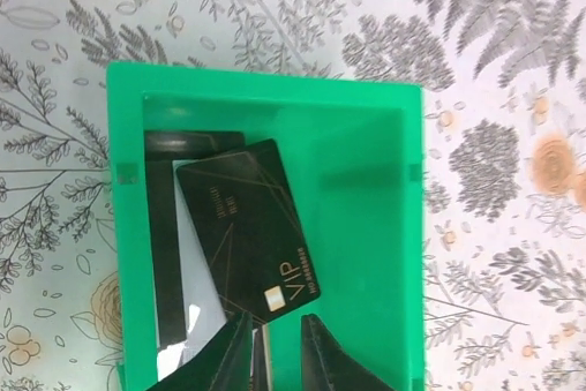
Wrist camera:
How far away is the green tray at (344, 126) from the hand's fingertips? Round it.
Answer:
roughly 11 cm
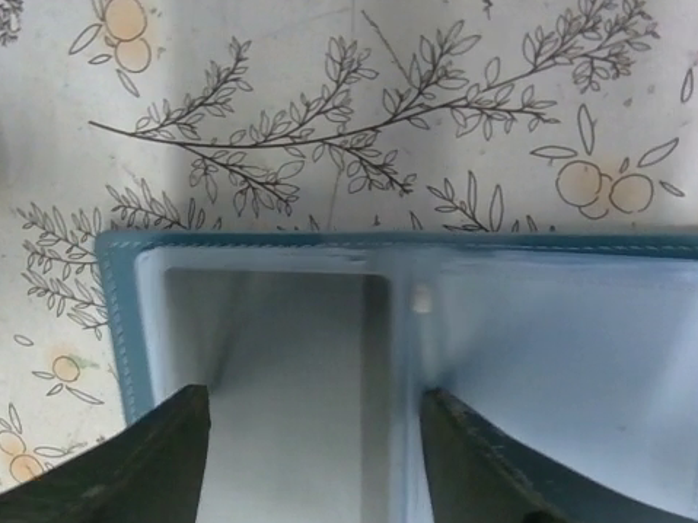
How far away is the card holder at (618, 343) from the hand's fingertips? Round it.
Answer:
roughly 7 cm
